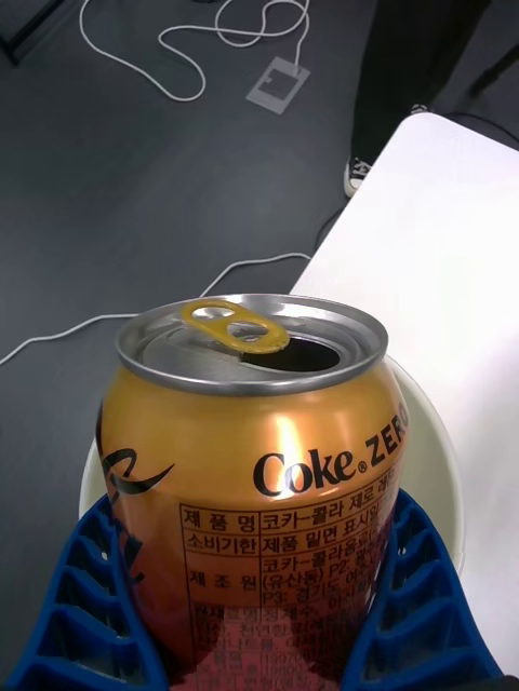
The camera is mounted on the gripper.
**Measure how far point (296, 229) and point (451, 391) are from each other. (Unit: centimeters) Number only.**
97.3

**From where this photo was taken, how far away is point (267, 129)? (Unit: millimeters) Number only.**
1486

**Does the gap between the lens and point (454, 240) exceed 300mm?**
yes

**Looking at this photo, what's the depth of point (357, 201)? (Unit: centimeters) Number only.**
56.3

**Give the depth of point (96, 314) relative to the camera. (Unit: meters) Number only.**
1.300

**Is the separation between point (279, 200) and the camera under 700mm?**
no

